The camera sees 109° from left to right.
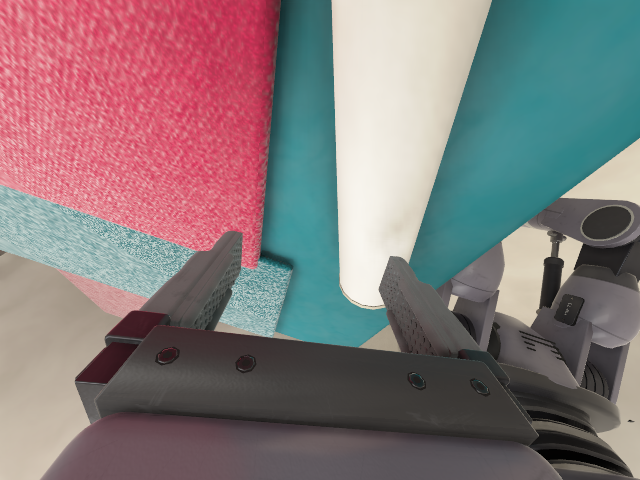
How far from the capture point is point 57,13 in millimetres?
153

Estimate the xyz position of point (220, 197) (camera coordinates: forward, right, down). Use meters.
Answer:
(0.244, -0.105, -0.045)

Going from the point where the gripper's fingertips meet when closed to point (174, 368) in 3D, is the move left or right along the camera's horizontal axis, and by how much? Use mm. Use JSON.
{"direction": "left", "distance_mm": 29}

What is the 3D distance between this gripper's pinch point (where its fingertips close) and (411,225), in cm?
7.4

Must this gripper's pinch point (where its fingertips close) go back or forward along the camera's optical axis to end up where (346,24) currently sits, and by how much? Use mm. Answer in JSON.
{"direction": "back", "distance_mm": 55}

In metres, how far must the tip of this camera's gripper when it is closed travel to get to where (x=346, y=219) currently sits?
0.04

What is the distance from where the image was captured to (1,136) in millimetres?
252

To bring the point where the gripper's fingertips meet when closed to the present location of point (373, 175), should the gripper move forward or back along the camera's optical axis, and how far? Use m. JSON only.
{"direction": "back", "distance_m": 0.019}

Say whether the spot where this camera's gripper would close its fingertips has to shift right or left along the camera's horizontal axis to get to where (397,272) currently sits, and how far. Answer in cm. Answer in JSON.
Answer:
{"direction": "right", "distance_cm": 4.9}

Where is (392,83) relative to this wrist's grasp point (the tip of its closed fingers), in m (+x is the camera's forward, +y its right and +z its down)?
(-0.052, 0.035, -0.083)

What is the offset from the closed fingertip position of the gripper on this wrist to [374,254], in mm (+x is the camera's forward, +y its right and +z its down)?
(30, 46, -4)

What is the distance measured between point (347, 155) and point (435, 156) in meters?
0.05

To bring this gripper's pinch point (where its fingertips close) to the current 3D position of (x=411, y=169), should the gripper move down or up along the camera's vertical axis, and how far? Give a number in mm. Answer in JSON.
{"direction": "up", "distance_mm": 54}

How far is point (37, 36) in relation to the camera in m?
0.17

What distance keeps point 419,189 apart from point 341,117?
0.06 metres

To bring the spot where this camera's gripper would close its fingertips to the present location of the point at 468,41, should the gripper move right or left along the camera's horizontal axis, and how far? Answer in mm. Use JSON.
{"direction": "right", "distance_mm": 64}

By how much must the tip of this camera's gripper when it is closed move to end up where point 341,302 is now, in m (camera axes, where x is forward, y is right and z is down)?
(0.239, 0.040, 0.091)

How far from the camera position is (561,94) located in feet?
0.47

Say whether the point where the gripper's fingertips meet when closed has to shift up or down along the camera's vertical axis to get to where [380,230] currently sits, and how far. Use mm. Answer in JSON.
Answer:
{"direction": "up", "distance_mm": 22}

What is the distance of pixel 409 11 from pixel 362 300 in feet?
0.69
